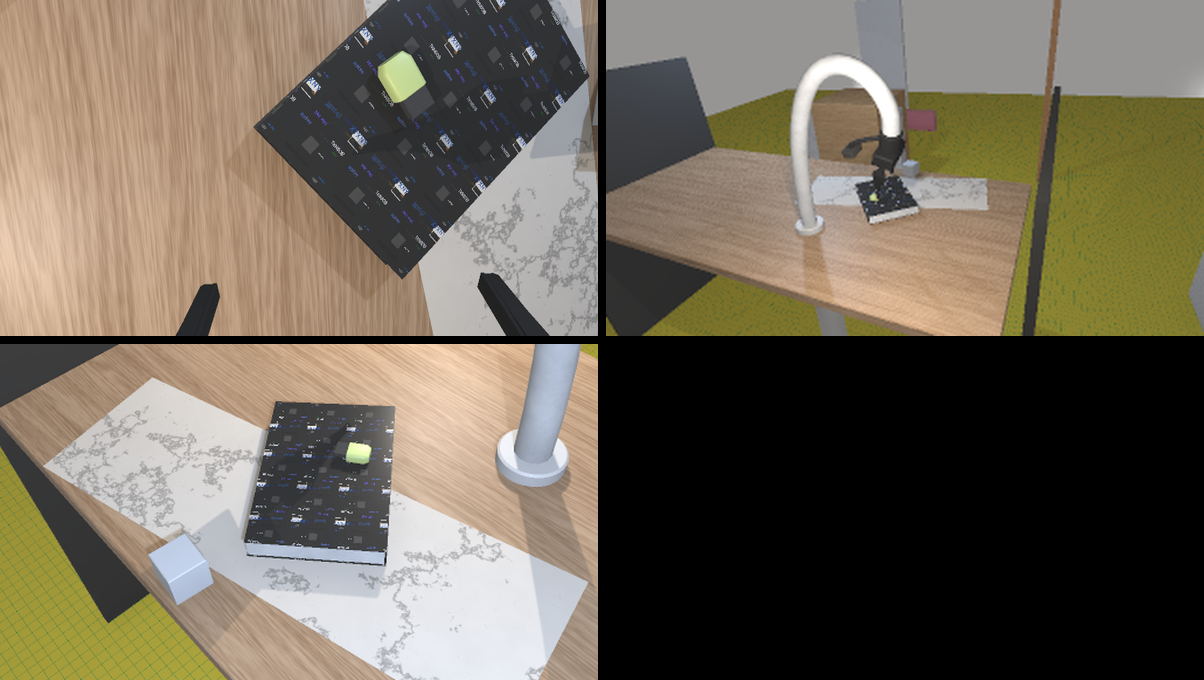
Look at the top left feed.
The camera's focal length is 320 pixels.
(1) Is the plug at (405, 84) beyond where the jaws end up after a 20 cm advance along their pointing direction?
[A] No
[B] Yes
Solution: [A] No
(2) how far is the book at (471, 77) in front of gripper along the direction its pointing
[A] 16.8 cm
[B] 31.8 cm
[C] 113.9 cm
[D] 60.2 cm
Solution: [A] 16.8 cm
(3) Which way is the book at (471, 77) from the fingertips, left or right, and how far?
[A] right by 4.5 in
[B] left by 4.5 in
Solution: [A] right by 4.5 in
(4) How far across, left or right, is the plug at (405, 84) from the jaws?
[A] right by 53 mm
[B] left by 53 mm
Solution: [A] right by 53 mm
